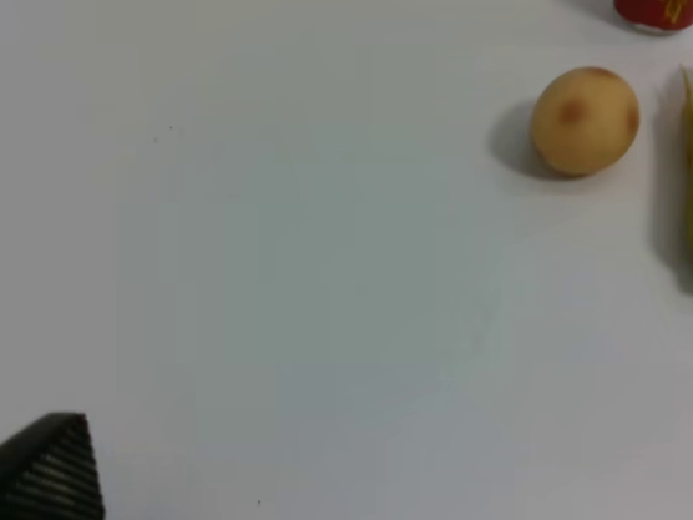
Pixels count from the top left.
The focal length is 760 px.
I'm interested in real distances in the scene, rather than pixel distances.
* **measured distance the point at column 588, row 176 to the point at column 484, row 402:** 18 cm
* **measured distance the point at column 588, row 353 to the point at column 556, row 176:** 13 cm
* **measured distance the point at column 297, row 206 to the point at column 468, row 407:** 17 cm
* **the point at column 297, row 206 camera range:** 47 cm
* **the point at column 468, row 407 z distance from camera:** 38 cm
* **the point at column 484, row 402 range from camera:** 38 cm
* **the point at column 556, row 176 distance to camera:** 48 cm
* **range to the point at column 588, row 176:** 48 cm
